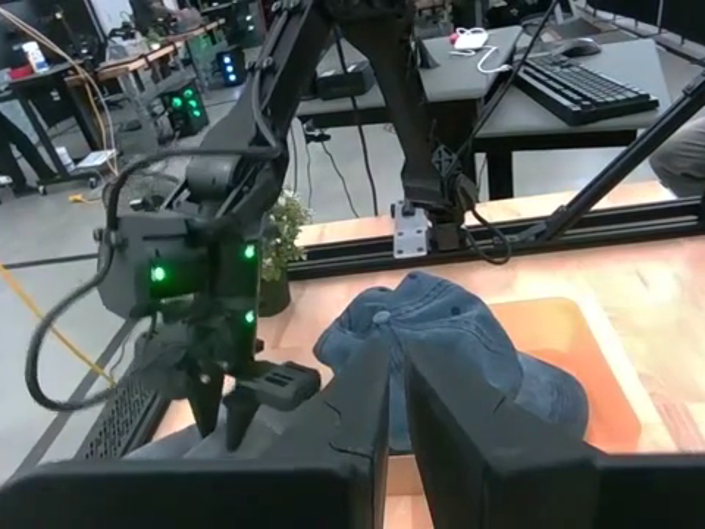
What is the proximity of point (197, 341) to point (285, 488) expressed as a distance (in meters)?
0.354

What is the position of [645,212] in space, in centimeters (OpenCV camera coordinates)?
(42.9, -7.6, 69.9)

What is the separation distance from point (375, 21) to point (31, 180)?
4987 mm

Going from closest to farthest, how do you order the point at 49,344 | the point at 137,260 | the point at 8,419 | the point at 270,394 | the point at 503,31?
1. the point at 137,260
2. the point at 270,394
3. the point at 503,31
4. the point at 8,419
5. the point at 49,344

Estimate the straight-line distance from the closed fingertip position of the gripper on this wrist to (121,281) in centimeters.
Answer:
28.3

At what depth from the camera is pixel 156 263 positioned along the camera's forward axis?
0.327 m

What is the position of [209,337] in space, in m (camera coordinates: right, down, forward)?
(-0.113, 0.057, 0.373)

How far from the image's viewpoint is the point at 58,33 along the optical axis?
407.3 cm

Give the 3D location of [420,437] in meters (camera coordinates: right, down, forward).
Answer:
(0.013, 0.033, 0.091)

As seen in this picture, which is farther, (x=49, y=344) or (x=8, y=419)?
(x=49, y=344)

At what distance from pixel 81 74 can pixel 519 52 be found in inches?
161.74

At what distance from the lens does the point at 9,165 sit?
4137mm

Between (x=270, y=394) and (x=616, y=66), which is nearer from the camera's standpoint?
(x=270, y=394)

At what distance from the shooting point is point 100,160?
14.269 feet

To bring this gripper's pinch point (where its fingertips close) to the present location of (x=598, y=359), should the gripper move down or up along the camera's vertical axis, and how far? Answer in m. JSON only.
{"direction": "down", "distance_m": 0.072}

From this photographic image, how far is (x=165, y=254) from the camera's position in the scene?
334mm

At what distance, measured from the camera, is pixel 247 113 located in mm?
396

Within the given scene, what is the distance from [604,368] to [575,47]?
1.056 meters

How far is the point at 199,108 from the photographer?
4.981 metres

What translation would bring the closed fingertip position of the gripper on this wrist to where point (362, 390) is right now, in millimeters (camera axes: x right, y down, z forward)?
(-7, 0, -32)

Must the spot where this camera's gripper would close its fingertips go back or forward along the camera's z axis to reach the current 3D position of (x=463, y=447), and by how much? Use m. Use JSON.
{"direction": "back", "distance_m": 0.042}

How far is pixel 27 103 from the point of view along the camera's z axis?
154.77 inches

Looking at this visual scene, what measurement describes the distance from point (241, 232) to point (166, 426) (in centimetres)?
30.5

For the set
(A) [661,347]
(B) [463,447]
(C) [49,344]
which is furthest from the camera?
(C) [49,344]

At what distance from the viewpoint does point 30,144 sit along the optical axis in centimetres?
412.8

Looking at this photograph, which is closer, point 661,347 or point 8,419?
point 661,347

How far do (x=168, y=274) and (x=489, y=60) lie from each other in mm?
1018
